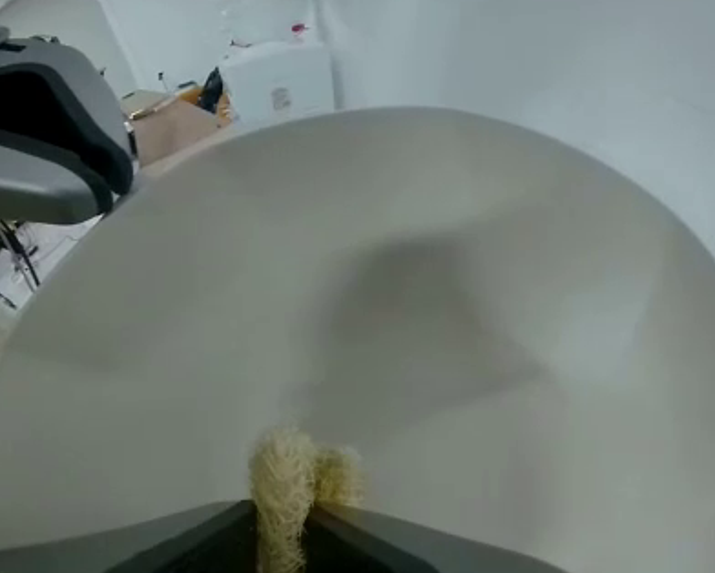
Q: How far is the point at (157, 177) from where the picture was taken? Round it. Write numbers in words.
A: Ten centimetres.
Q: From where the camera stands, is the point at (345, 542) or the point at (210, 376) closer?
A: The point at (345, 542).
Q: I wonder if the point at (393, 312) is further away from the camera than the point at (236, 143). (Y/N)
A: Y.
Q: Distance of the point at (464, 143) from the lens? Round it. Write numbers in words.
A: Fourteen centimetres.
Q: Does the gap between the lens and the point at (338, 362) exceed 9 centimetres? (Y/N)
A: Y.
